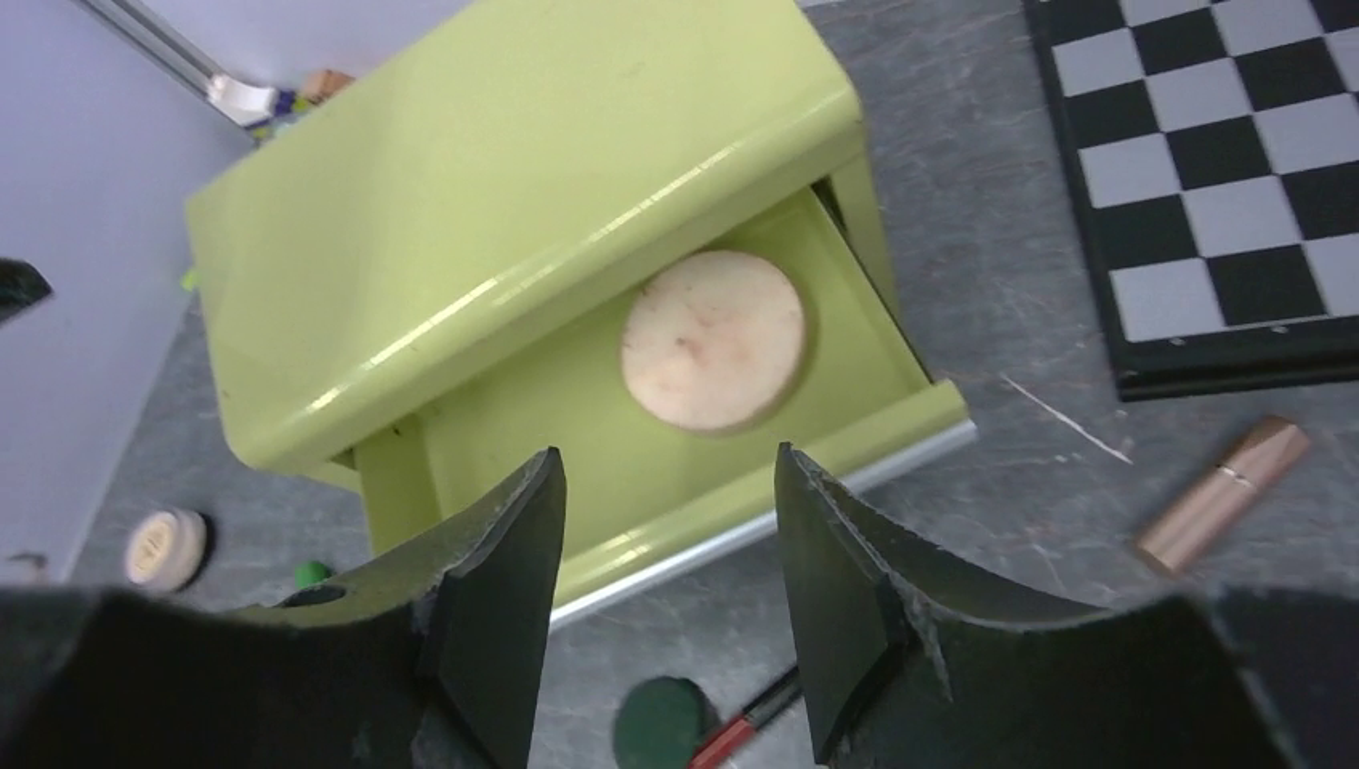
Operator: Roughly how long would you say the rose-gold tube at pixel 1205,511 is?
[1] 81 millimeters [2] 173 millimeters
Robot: [1]
